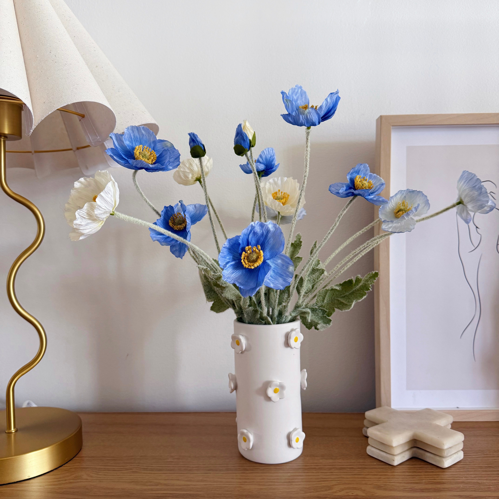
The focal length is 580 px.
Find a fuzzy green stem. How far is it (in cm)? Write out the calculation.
Pixel: (302, 186)
Endpoints: (287, 254), (310, 128)
Apparent size = √((310 − 287)² + (254 − 128)²) = 128 px
Real size ≈ 19.0 cm
Distance = focal length × real size / apparent size = 580 × 19.0 / 128 = 86.1 cm
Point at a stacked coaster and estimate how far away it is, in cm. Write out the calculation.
Pixel: (412, 436)
Endpoints: (362, 429), (462, 444)
Apparent size = √((462 − 362)² + (444 − 429)²) = 101 px
Real size ≈ 15.7 cm
Distance = focal length × real size / apparent size = 580 × 15.7 / 101 = 90.2 cm
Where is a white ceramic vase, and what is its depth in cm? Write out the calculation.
Pixel: (268, 391)
Endpoints: (265, 325), (272, 463)
Apparent size = √((272 − 265)² + (463 − 325)²) = 138 px
Real size ≈ 21.1 cm
Distance = focal length × real size / apparent size = 580 × 21.1 / 138 = 88.7 cm
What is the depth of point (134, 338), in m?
1.16
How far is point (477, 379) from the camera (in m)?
1.06
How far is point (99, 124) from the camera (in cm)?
98.6
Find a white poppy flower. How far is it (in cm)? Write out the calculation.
Pixel: (91, 204)
Endpoints: (71, 239), (109, 172)
Apparent size = √((109 − 71)² + (239 − 172)²) = 77 px
Real size ≈ 10.1 cm
Distance = focal length × real size / apparent size = 580 × 10.1 / 77 = 76.1 cm
